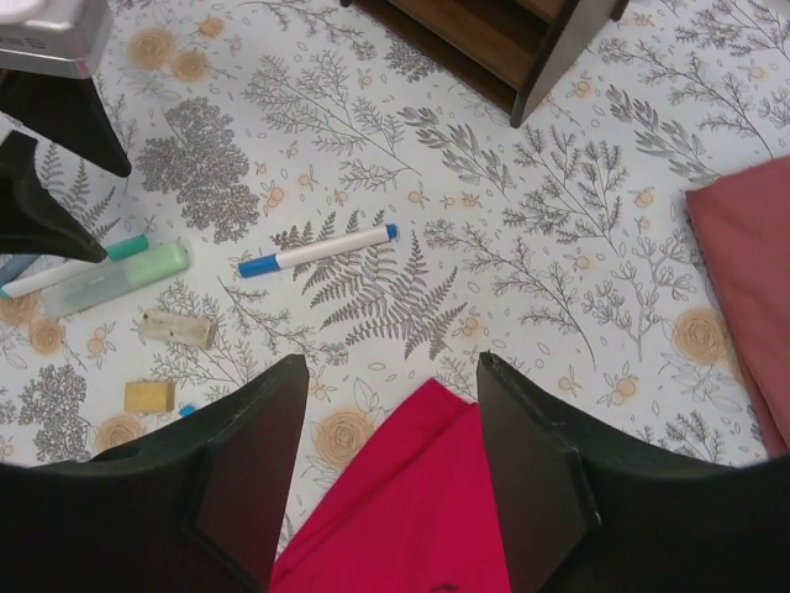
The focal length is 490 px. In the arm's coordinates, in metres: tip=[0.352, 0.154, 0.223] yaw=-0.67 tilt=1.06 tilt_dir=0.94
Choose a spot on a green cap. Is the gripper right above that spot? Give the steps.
Green cap: pixel (132, 246)
Going straight down, the gripper lands at: (415, 381)
Gap right in the image ≈ -0.221 m
Gap up in the image ≈ 0.103 m
Image right, in the arm's axes = (cos(yaw), sin(yaw)) = (cos(-0.67), sin(-0.67)) = (0.784, -0.621)
Image up, in the arm's axes = (-sin(yaw), cos(yaw)) = (0.621, 0.784)
Move = gap right · image right + gap up · image up = -0.221 · (0.784, -0.621) + 0.103 · (0.621, 0.784) = (-0.109, 0.218) m
Goal = tip + move = (0.352, 0.154) + (-0.109, 0.218) = (0.243, 0.372) m
Length of the move = √((-0.109)² + 0.218²) = 0.244 m
Lined up (within 0.02 m)? 0.244 ≥ 0.02, so no
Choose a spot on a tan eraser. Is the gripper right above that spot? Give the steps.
Tan eraser: pixel (146, 398)
Going straight down, the gripper lands at: (415, 381)
Gap right in the image ≈ -0.197 m
Gap up in the image ≈ -0.013 m
Image right, in the arm's axes = (cos(yaw), sin(yaw)) = (cos(-0.67), sin(-0.67)) = (0.784, -0.621)
Image up, in the arm's axes = (-sin(yaw), cos(yaw)) = (0.621, 0.784)
Move = gap right · image right + gap up · image up = -0.197 · (0.784, -0.621) + (-0.013) · (0.621, 0.784) = (-0.163, 0.112) m
Goal = tip + move = (0.352, 0.154) + (-0.163, 0.112) = (0.189, 0.266) m
Length of the move = √((-0.163)² + 0.112²) = 0.198 m
Lined up (within 0.02 m)? 0.198 ≥ 0.02, so no
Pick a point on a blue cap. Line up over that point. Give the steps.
Blue cap: pixel (267, 264)
Going straight down, the gripper lands at: (415, 381)
Gap right in the image ≈ -0.110 m
Gap up in the image ≈ 0.086 m
Image right, in the arm's axes = (cos(yaw), sin(yaw)) = (cos(-0.67), sin(-0.67)) = (0.784, -0.621)
Image up, in the arm's axes = (-sin(yaw), cos(yaw)) = (0.621, 0.784)
Move = gap right · image right + gap up · image up = -0.110 · (0.784, -0.621) + 0.086 · (0.621, 0.784) = (-0.033, 0.136) m
Goal = tip + move = (0.352, 0.154) + (-0.033, 0.136) = (0.319, 0.290) m
Length of the move = √((-0.033)² + 0.136²) = 0.140 m
Lined up to begin with (within 0.02 m)? 0.140 ≥ 0.02, so no
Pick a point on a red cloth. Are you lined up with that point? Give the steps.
Red cloth: pixel (404, 524)
Going straight down, the gripper lands at: (415, 381)
Gap right in the image ≈ -0.007 m
Gap up in the image ≈ -0.094 m
Image right, in the arm's axes = (cos(yaw), sin(yaw)) = (cos(-0.67), sin(-0.67)) = (0.784, -0.621)
Image up, in the arm's axes = (-sin(yaw), cos(yaw)) = (0.621, 0.784)
Move = gap right · image right + gap up · image up = -0.007 · (0.784, -0.621) + (-0.094) · (0.621, 0.784) = (-0.064, -0.069) m
Goal = tip + move = (0.352, 0.154) + (-0.064, -0.069) = (0.288, 0.085) m
Length of the move = √((-0.064)² + (-0.069)²) = 0.094 m
Lined up (within 0.02 m)? 0.094 ≥ 0.02, so no
